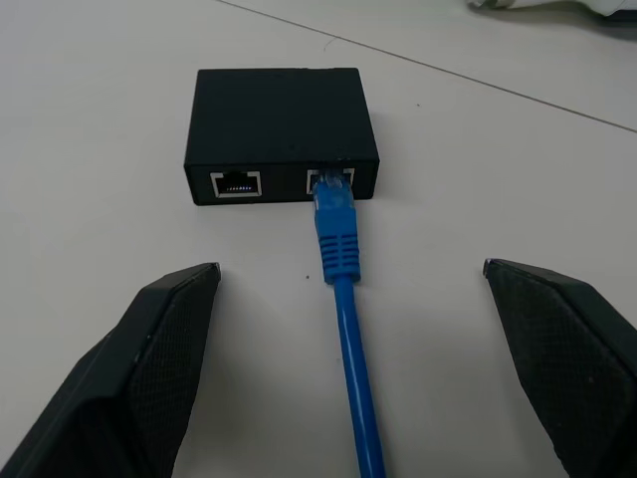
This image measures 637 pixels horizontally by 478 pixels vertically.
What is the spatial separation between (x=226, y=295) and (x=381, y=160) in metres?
0.070

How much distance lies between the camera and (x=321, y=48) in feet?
0.582

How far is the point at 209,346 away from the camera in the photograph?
0.094 meters

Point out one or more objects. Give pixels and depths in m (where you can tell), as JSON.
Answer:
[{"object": "box", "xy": [280, 128], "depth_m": 0.115}, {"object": "cable", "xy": [343, 330]}]

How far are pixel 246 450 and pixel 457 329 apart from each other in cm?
5.8

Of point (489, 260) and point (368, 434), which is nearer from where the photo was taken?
point (368, 434)

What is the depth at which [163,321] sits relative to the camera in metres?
0.066

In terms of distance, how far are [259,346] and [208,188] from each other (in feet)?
0.151

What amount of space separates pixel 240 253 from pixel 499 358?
0.073 m

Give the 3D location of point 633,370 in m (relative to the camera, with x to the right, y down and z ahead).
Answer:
(0.046, 0.019, 0.055)

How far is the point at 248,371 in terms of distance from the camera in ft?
0.299

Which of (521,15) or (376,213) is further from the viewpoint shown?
(521,15)

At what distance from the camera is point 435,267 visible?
111mm

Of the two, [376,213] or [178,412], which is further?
[376,213]

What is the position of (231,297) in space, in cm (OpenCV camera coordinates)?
(-2.2, 1.5, 10.3)

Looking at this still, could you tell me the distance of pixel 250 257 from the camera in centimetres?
11.2

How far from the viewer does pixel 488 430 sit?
8.6cm

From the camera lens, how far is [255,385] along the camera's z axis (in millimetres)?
90
